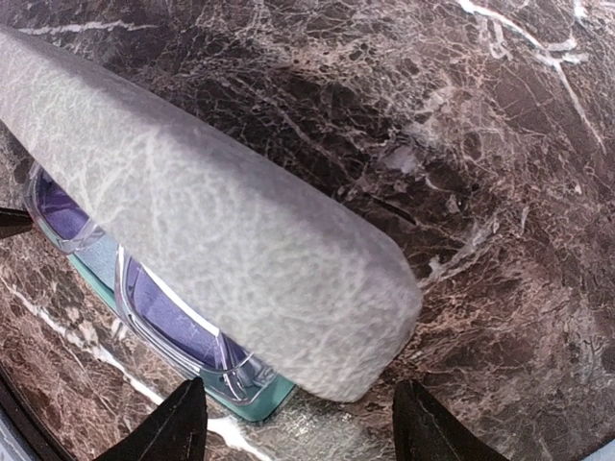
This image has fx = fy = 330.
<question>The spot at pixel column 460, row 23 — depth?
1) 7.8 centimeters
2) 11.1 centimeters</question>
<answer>2) 11.1 centimeters</answer>
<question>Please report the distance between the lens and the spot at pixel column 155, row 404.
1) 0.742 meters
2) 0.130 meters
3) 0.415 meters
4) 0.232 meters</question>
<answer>2) 0.130 meters</answer>
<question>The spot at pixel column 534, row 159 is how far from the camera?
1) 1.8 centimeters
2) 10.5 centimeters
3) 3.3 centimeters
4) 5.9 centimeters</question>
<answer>2) 10.5 centimeters</answer>
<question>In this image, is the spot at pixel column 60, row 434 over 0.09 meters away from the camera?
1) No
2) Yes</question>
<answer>2) Yes</answer>
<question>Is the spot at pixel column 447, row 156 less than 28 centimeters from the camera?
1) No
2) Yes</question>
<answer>2) Yes</answer>
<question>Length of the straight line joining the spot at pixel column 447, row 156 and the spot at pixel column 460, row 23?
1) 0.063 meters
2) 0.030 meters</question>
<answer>1) 0.063 meters</answer>
